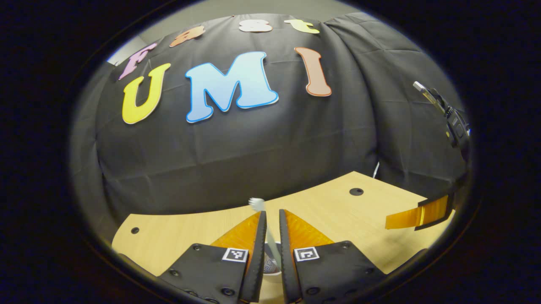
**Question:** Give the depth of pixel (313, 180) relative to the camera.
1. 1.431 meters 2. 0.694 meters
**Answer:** 2.

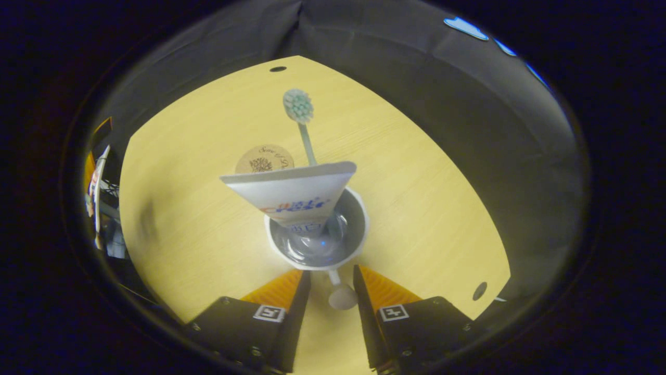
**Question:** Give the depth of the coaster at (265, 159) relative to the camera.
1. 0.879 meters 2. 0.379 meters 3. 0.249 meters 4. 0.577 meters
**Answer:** 3.

